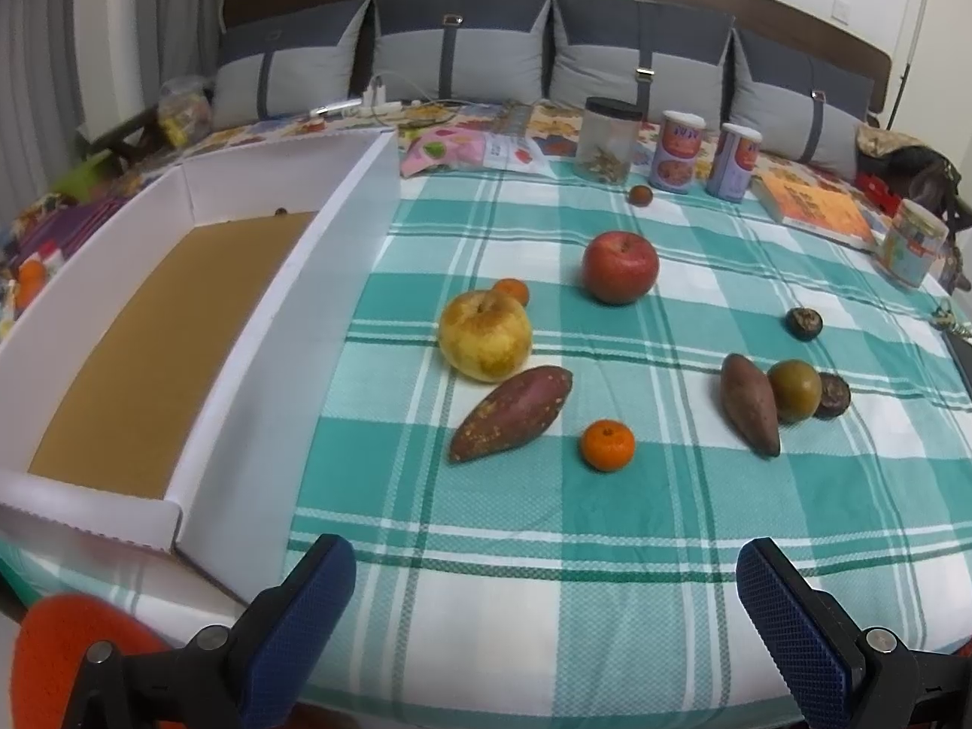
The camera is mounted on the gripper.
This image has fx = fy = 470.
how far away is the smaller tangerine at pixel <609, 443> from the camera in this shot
about 27.9 cm
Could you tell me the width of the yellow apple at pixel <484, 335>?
about 6.4 cm
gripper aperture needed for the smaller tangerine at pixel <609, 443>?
about 3.4 cm
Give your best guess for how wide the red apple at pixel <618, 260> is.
about 6.6 cm
